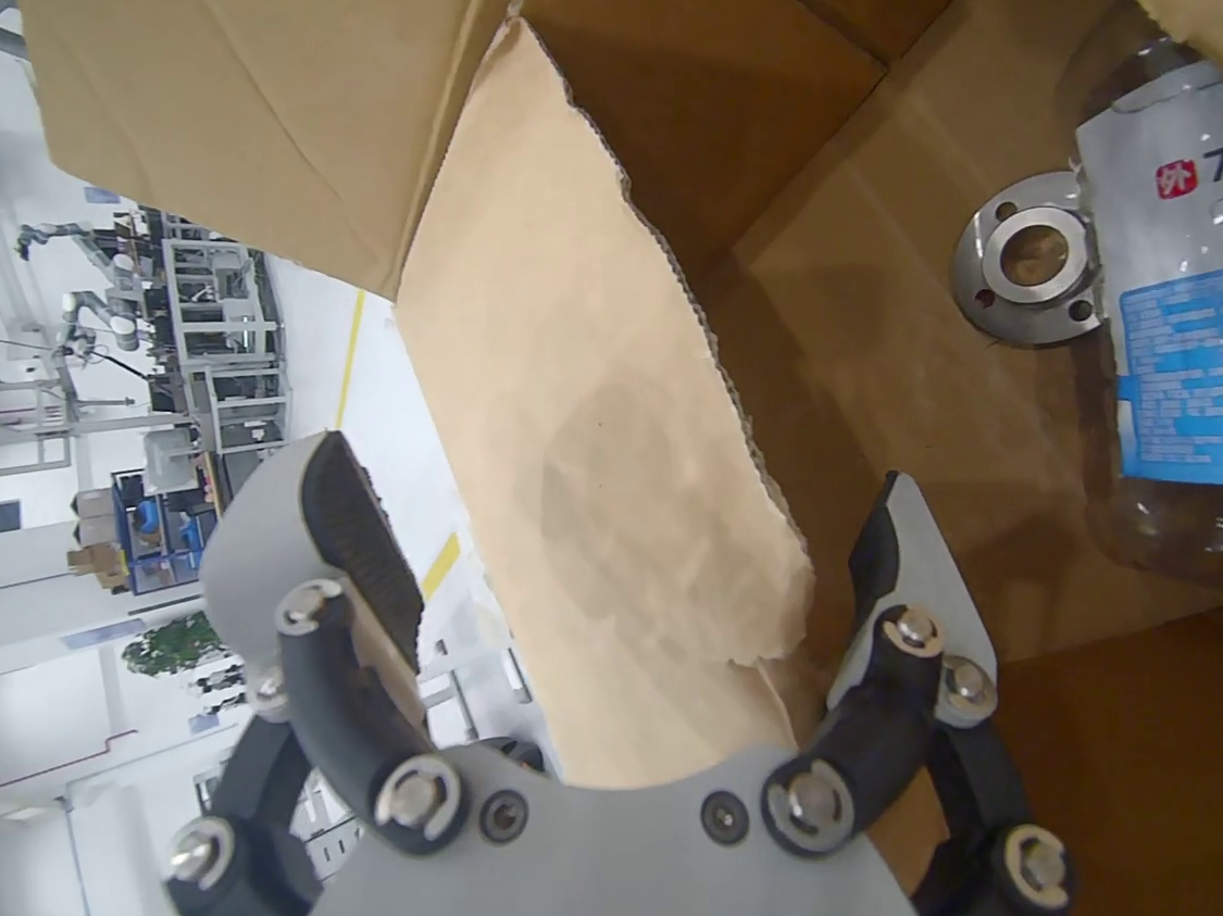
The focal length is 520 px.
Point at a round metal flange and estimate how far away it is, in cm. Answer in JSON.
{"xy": [1023, 267], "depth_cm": 17.8}
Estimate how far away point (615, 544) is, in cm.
11.5
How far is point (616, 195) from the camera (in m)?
0.100
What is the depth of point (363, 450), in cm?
288.2
